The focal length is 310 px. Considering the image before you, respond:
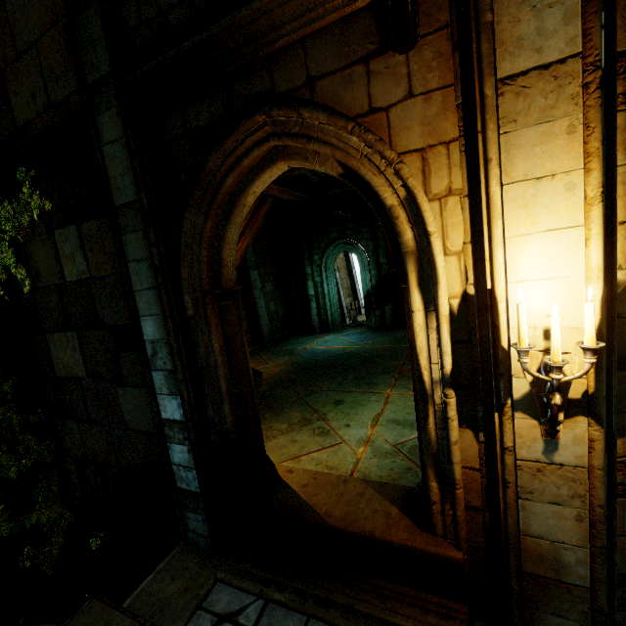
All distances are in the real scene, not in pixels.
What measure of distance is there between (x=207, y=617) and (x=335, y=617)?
137 cm

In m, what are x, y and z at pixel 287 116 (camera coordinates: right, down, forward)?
(-0.23, -1.71, 2.73)

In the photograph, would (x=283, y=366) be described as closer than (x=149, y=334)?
No

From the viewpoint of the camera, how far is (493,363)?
7.63 feet

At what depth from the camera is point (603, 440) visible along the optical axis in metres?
2.06

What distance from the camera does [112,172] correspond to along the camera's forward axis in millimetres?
3506

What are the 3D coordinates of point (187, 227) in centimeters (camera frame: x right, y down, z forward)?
(-135, -92, 337)

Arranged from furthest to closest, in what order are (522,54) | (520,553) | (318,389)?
(318,389) → (520,553) → (522,54)

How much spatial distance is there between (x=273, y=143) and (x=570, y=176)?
7.46ft

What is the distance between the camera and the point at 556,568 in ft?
7.73

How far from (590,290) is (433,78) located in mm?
1776

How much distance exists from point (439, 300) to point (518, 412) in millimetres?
971

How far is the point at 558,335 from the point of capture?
1899mm

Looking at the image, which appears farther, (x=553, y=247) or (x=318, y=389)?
(x=318, y=389)

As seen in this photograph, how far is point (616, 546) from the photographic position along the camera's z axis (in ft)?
7.51

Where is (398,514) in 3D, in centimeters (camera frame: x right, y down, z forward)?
(88, 207, 323)

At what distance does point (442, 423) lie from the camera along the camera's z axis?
2.67 m

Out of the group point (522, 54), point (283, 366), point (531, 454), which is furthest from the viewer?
point (283, 366)

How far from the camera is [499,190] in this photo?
2039 mm

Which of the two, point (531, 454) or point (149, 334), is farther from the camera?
point (149, 334)

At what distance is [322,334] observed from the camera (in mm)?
15344

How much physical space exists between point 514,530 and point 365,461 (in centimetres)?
295

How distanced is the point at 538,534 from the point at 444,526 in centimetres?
77
